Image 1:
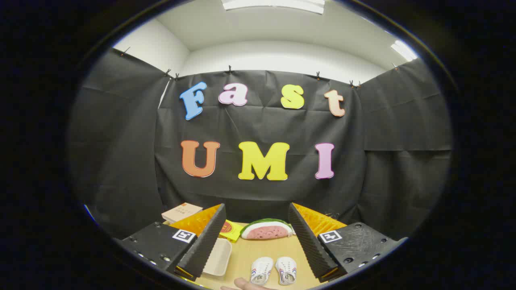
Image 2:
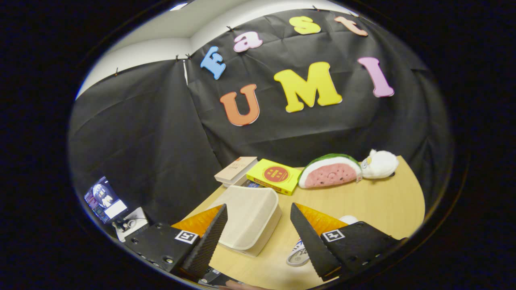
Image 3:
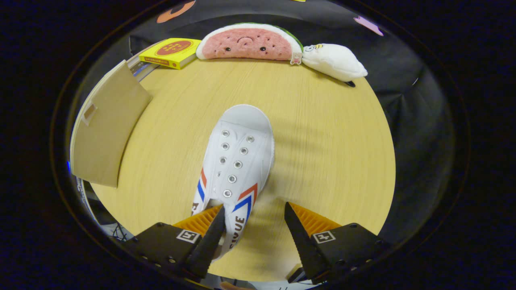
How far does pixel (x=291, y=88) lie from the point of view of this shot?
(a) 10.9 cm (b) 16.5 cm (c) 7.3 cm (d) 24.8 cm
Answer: d
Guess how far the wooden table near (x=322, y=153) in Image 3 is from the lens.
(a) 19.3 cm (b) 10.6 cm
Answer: a
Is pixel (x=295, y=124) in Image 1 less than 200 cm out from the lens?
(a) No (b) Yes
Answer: b
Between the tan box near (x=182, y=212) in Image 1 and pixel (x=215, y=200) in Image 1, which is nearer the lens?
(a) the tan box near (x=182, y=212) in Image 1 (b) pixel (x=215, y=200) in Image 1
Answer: a
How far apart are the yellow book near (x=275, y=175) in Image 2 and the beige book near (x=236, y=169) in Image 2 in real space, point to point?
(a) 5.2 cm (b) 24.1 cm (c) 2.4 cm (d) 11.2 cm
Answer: b
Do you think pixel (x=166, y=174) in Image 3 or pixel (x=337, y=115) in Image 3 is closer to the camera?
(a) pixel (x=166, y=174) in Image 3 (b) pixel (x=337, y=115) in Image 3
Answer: a
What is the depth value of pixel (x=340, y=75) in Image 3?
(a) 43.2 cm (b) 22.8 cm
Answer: b
